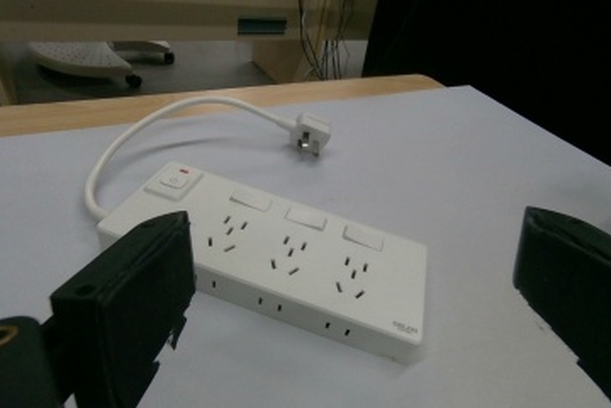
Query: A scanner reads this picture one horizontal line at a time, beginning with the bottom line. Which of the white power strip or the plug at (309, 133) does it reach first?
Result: The white power strip
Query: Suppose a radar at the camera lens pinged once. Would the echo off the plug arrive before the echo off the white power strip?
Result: No
